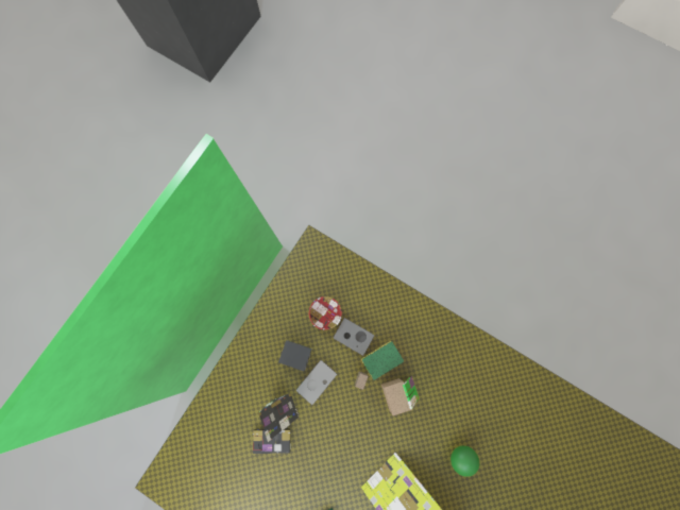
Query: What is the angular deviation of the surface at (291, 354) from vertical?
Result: 90 degrees
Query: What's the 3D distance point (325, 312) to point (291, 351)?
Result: 5.2 inches
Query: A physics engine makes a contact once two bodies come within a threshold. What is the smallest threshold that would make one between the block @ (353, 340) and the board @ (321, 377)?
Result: 2.5 inches
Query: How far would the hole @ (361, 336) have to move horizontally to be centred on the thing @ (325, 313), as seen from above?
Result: 4.3 inches
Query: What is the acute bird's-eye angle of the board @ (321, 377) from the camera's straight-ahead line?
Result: 42 degrees
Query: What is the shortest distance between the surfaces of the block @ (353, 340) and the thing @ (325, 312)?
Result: 0.3 inches
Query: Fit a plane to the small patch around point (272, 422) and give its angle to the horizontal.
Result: 74 degrees
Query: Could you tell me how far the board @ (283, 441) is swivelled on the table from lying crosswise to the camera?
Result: 1 degree
